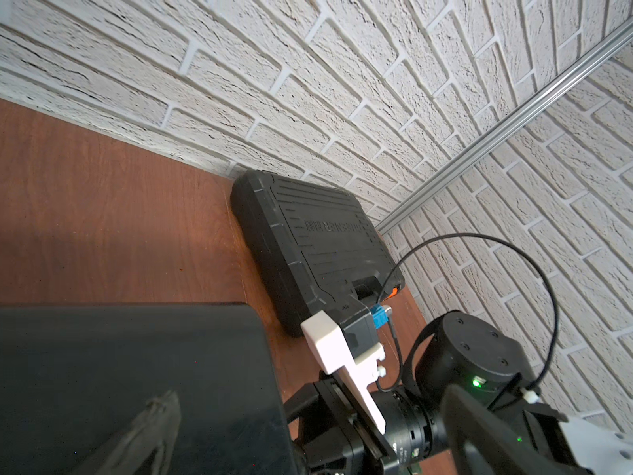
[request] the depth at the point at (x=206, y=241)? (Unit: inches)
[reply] About 16.0 inches from the camera.
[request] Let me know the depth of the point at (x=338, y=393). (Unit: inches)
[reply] About 8.6 inches from the camera.
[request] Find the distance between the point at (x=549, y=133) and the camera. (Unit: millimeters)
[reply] The point at (x=549, y=133) sits about 677 millimeters away.
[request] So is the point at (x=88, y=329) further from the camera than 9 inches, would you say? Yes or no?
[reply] no
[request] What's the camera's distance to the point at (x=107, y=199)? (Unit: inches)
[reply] Somewhere near 13.4 inches.
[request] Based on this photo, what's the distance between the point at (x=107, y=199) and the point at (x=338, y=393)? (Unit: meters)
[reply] It comes to 0.353 meters.
